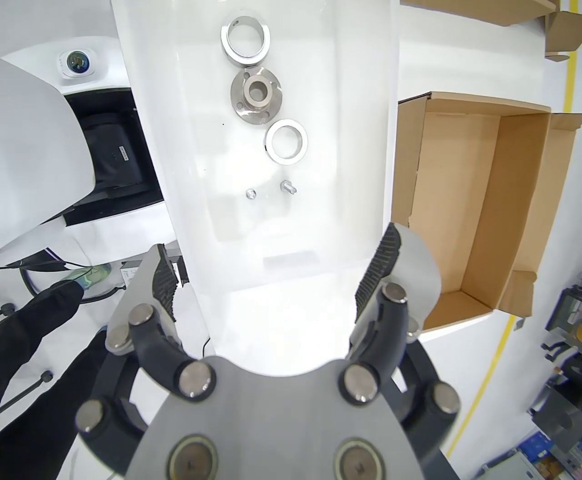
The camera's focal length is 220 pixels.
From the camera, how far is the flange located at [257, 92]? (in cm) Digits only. 22.4
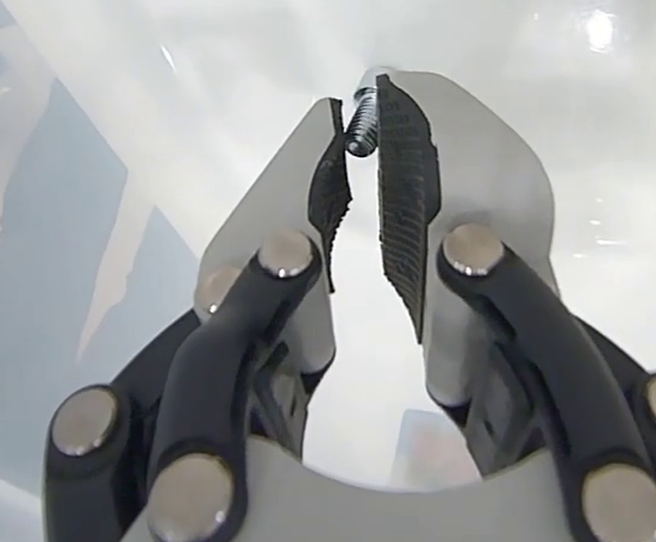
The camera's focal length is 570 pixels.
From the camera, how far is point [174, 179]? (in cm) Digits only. 19.2
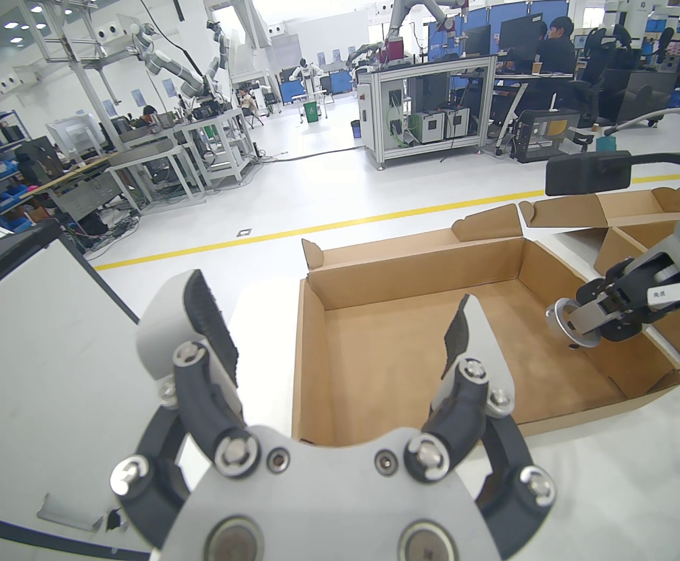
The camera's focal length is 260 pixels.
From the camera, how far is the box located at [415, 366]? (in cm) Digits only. 29.4
